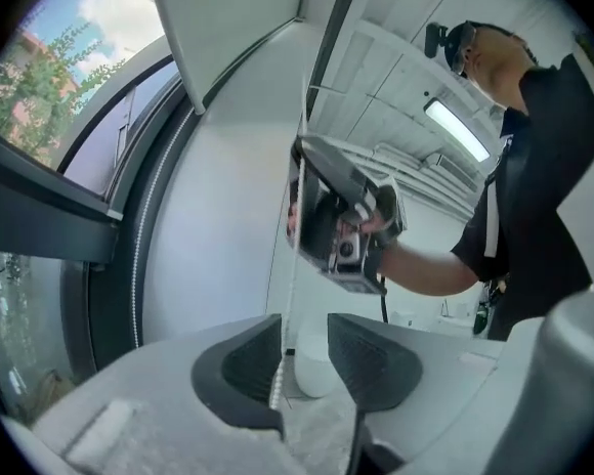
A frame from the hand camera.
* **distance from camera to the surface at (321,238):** 19.5 cm.
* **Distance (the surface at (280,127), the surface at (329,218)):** 25.6 cm.
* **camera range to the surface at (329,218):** 20.1 cm.
